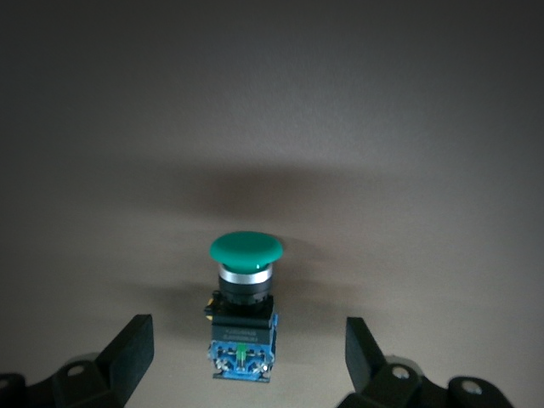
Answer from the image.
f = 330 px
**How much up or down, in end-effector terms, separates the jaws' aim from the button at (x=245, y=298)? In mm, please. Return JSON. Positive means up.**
{"up_mm": 9}

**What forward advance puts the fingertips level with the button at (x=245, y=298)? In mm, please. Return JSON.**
{"answer_mm": 11}

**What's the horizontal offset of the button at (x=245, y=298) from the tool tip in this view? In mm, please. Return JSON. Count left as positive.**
{"left_mm": 4}

